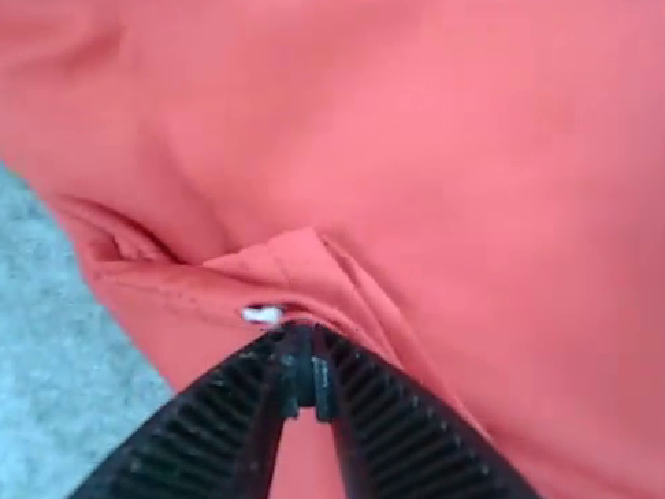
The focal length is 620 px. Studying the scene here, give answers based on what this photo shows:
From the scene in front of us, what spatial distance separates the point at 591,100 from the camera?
0.12 m

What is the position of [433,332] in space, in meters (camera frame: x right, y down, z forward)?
(0.024, 0.020, 0.145)

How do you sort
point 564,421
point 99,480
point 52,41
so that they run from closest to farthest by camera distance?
point 99,480 → point 52,41 → point 564,421

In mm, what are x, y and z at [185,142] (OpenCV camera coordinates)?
(-31, -22, 131)

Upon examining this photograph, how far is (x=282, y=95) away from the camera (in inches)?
4.97

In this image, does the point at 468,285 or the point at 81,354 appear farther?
the point at 81,354

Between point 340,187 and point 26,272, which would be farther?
point 26,272

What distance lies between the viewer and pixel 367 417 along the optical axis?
104 mm

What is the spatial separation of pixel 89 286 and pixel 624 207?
0.12 meters

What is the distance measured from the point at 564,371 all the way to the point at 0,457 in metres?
0.16

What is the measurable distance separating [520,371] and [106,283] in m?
0.10

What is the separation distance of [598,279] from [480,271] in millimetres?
25

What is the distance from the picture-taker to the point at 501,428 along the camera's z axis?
0.498 feet

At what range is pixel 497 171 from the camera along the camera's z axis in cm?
12.8

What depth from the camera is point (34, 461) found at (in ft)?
0.59

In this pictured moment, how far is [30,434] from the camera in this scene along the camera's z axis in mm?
175

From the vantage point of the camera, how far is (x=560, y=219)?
0.431ft
